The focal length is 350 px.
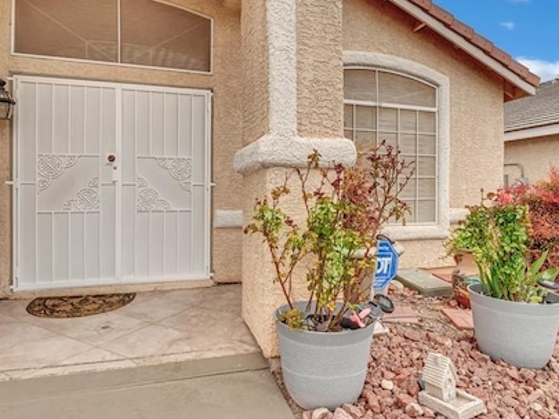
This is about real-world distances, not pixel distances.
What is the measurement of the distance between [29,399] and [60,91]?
12.7ft

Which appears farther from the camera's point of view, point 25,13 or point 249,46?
point 25,13

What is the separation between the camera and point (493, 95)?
652 cm

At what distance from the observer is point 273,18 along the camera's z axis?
290 cm

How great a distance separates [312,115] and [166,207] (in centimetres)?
303

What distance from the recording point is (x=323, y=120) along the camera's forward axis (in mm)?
3140

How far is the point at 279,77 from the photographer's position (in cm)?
292

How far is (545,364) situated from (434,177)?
12.5ft

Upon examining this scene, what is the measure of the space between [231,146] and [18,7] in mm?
3361

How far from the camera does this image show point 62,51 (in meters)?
4.76

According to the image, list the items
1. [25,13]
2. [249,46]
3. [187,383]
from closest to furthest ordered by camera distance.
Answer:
[187,383] → [249,46] → [25,13]

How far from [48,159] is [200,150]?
2034mm

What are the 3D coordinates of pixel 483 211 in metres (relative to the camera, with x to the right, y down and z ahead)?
(1.98, 0.01, 3.37)

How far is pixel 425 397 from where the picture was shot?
257 centimetres

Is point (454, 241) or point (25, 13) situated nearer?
point (454, 241)

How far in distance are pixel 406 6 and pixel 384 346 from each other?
510 cm

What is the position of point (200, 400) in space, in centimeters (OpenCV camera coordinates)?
(-57, 139, 263)

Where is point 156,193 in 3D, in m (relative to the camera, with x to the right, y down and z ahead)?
(-1.82, -0.25, 5.19)

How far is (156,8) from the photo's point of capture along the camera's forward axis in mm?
5056

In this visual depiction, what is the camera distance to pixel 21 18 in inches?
182

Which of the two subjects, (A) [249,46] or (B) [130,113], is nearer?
(A) [249,46]

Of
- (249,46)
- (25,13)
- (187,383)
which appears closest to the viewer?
(187,383)

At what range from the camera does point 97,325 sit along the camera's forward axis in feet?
12.7
